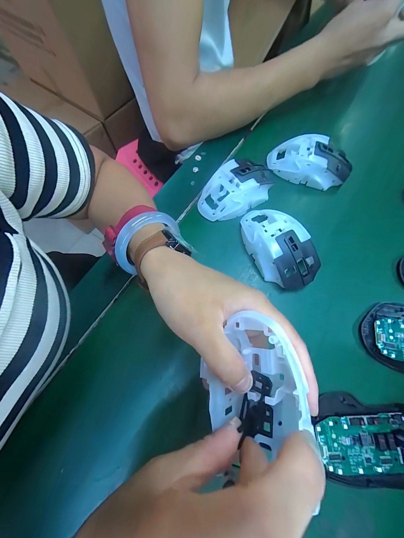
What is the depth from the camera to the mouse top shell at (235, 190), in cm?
29.3
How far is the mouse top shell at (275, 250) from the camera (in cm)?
26.5
